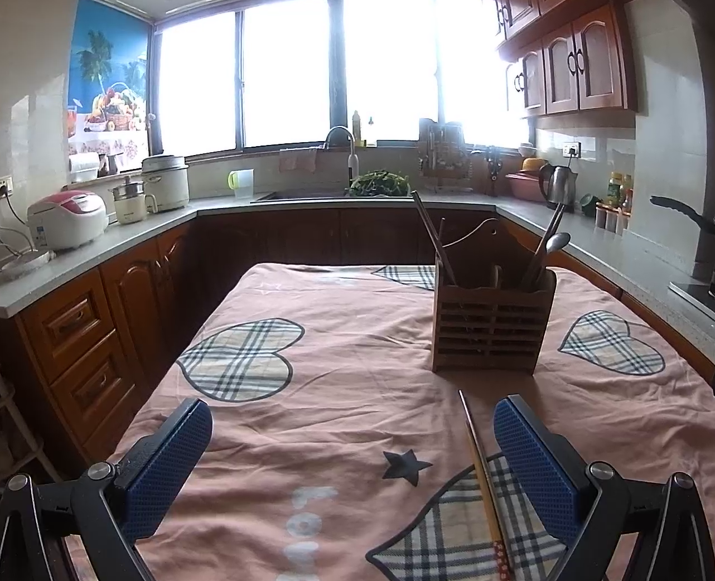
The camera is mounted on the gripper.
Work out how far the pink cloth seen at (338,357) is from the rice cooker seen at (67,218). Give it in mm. Measured point to point, the pink cloth seen at (338,357) and the rice cooker seen at (67,218) are 1132 mm apart.
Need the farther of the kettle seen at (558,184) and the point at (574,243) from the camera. For the kettle seen at (558,184) versus the point at (574,243), the deeper object is the kettle seen at (558,184).
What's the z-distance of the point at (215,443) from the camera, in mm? The point at (215,443) has a depth from the camera of 300 mm.
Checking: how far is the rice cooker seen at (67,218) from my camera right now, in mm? Measured from the camera, the rice cooker seen at (67,218) is 874 mm away.
